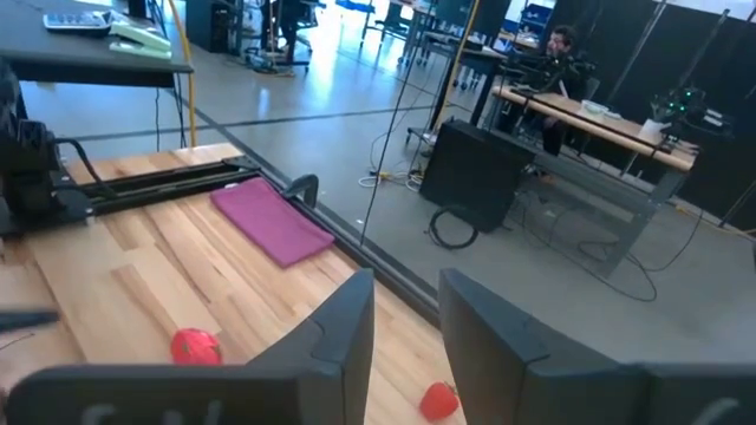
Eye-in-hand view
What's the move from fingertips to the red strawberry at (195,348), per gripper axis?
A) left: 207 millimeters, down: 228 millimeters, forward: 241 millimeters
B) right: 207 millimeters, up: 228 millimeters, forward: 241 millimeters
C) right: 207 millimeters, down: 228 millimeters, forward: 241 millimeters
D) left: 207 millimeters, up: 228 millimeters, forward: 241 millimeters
A
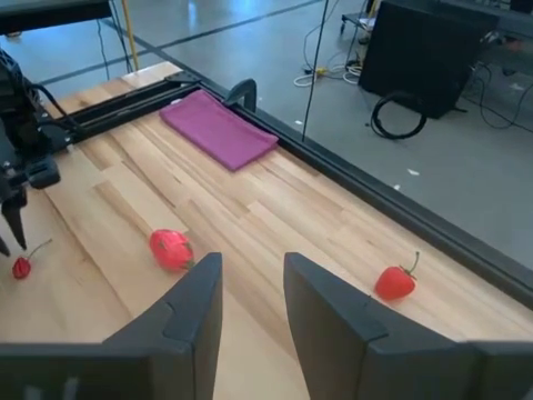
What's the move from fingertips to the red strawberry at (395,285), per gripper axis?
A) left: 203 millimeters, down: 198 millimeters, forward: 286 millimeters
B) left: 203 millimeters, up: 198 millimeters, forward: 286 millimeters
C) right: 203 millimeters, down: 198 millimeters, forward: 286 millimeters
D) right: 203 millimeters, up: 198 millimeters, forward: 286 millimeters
C
